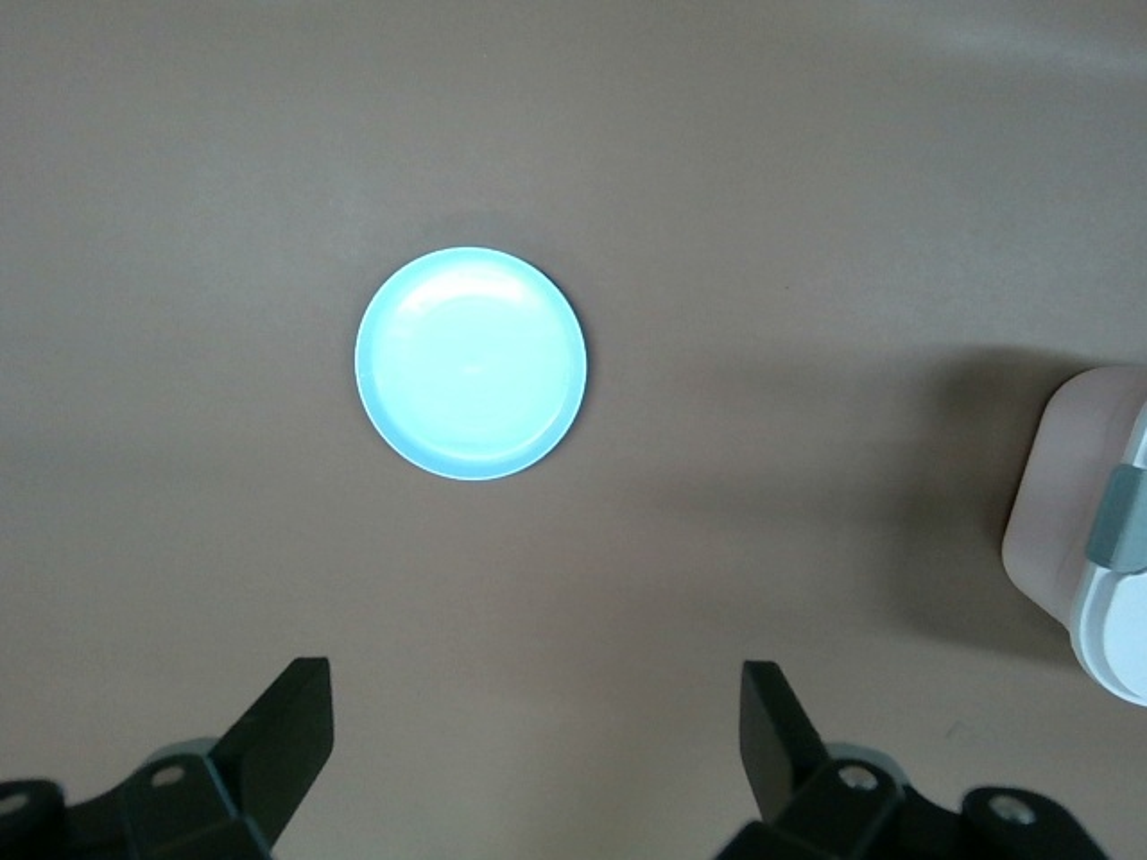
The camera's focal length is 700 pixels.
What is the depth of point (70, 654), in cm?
63.0
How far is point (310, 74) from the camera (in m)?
0.536
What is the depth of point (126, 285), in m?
0.570
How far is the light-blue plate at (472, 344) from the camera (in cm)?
56.1
